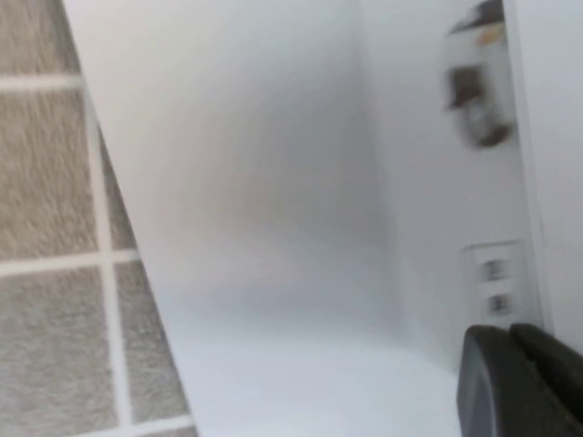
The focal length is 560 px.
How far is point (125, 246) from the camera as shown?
127 mm

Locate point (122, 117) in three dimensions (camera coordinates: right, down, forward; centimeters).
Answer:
(-3.9, -2.3, 13.0)

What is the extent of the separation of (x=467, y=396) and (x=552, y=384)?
23 mm

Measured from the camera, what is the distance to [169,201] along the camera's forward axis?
5.11 inches

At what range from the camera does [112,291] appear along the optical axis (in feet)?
0.412

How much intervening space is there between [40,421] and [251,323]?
0.050 m

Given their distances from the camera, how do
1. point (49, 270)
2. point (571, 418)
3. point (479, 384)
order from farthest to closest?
point (49, 270) → point (479, 384) → point (571, 418)

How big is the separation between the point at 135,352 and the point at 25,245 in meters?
0.033

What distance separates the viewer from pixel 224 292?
0.132 meters

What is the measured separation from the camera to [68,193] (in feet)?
0.409

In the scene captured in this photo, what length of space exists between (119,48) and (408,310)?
0.311ft

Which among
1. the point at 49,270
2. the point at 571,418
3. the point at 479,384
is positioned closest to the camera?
the point at 571,418

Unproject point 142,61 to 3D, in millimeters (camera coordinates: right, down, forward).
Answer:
(-35, -37, 133)

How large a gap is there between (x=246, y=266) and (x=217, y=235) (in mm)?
10

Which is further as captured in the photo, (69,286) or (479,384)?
(69,286)

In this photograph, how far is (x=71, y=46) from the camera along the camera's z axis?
13.0cm

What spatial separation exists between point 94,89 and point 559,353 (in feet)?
0.360

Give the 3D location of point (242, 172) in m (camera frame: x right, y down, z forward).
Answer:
(-0.012, -0.011, 0.136)

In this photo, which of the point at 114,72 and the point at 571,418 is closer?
the point at 571,418

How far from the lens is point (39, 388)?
12.1 cm

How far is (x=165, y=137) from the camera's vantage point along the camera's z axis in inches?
5.20

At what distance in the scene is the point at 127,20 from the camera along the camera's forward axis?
0.133m

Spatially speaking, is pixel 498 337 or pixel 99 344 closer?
pixel 498 337
